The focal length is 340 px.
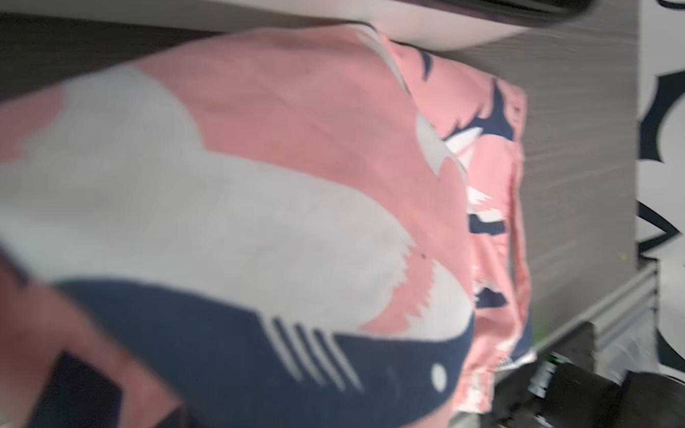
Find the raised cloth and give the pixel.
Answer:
[269, 157]

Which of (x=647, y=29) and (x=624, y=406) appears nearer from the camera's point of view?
(x=624, y=406)

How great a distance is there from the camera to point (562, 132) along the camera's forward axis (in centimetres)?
33.4

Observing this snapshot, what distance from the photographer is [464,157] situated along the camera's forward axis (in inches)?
9.07

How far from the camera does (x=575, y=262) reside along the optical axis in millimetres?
359

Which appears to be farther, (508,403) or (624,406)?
(508,403)

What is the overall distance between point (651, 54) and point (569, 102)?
0.251 meters

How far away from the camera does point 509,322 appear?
237 mm

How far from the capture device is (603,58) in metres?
0.364

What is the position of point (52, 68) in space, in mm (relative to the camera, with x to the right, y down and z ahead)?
(-115, -54, 164)

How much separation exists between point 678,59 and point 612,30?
0.495 feet

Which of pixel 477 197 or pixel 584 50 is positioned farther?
pixel 584 50

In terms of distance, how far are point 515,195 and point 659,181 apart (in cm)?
38.4

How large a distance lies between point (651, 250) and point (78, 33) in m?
0.689

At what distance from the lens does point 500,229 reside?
259 mm

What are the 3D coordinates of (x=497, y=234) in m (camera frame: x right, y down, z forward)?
(0.124, 0.015, 0.256)

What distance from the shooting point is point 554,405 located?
29.3cm

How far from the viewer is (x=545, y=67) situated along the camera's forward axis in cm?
31.4
